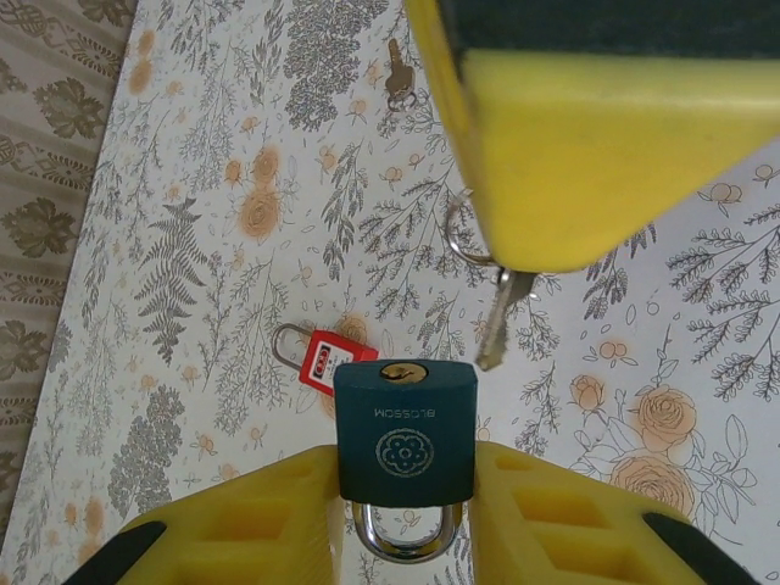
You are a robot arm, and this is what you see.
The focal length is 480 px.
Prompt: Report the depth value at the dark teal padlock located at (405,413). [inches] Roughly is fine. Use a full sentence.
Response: Seen from the camera, the dark teal padlock located at (405,413) lies at a depth of 3 inches.

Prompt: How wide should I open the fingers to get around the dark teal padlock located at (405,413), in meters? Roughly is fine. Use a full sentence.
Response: The dark teal padlock located at (405,413) has a width of 0.02 meters.

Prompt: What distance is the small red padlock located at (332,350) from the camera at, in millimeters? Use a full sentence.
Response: From the lens, the small red padlock located at (332,350) is about 323 millimeters away.

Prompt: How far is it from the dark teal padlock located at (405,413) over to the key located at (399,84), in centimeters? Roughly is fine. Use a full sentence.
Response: The distance of the dark teal padlock located at (405,413) from the key located at (399,84) is about 33 centimeters.

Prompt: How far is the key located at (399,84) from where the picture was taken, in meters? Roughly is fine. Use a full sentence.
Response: The key located at (399,84) is at a depth of 0.35 meters.

